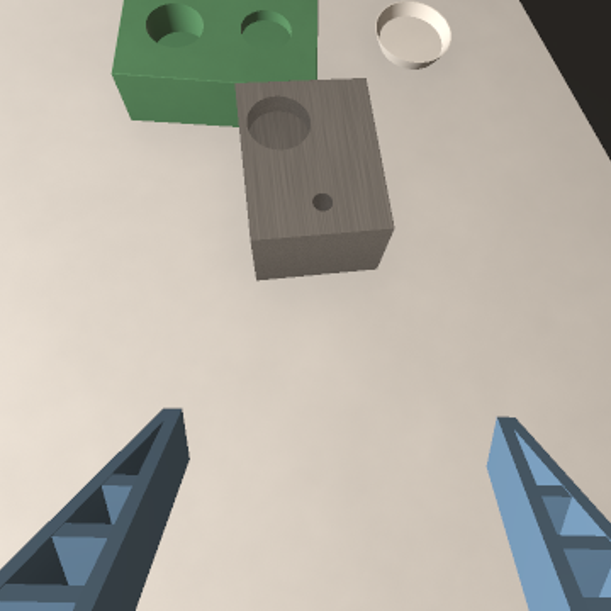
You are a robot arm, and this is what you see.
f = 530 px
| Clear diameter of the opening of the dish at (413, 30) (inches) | 2.5in |
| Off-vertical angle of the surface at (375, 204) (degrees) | 90° |
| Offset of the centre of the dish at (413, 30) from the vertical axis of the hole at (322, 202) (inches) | 8.4in |
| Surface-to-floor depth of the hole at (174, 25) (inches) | 1.0in |
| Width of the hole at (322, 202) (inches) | 0.5in |
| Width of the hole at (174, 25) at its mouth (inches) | 1.6in |
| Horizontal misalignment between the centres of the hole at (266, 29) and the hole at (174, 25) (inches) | 2.6in |
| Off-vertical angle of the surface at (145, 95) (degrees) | 0° |
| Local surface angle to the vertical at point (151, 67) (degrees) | 89° |
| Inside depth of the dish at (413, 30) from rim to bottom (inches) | 0.4in |
